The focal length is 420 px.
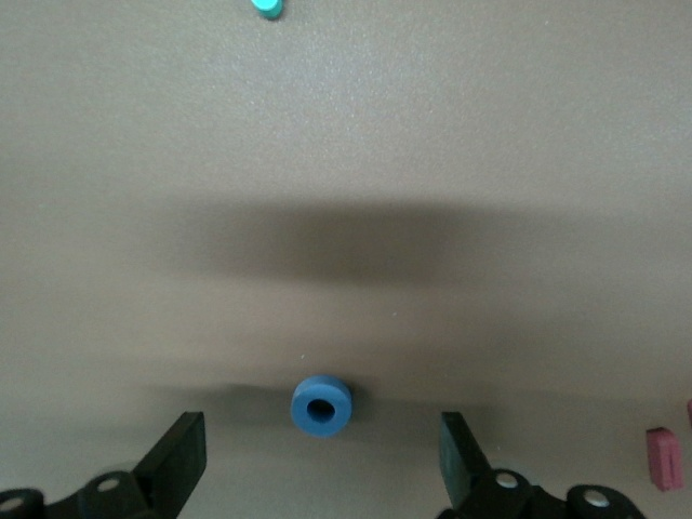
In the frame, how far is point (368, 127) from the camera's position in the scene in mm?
152

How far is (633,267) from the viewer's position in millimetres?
165

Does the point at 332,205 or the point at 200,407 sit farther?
the point at 200,407

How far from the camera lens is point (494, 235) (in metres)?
0.16

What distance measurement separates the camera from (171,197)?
6.20 inches

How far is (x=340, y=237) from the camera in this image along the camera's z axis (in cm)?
16.2

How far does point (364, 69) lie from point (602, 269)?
0.12 m

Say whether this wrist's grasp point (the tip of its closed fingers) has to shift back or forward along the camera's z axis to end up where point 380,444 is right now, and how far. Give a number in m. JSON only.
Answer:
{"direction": "forward", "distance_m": 0.020}

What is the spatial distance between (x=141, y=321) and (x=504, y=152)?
0.16 meters

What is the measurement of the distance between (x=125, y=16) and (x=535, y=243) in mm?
169

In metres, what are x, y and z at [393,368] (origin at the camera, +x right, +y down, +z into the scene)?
(0.018, 0.043, 0.175)

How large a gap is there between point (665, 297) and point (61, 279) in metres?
0.24

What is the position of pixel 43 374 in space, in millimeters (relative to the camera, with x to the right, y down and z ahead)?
(-129, 47, 175)

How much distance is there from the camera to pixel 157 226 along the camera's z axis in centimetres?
16.0

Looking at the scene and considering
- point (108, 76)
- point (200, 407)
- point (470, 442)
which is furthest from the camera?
point (200, 407)

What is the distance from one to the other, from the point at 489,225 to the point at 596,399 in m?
0.09

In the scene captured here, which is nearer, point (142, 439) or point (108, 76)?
point (108, 76)

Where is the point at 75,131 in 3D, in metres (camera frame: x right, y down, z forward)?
(-0.100, -0.048, 0.151)

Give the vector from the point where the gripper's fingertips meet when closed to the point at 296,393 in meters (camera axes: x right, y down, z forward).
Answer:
(-0.011, -0.009, 0.009)

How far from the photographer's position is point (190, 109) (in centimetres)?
15.0

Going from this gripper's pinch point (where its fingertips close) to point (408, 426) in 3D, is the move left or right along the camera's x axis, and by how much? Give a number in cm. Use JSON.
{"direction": "right", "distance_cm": 3.6}

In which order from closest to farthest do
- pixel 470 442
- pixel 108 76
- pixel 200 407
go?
1. pixel 470 442
2. pixel 108 76
3. pixel 200 407

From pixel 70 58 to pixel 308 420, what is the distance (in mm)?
162

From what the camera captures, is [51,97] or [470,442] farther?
[51,97]

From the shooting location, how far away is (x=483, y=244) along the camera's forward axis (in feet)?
0.53

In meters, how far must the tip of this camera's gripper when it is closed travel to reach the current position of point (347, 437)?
0.03

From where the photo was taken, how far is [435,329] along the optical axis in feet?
0.56
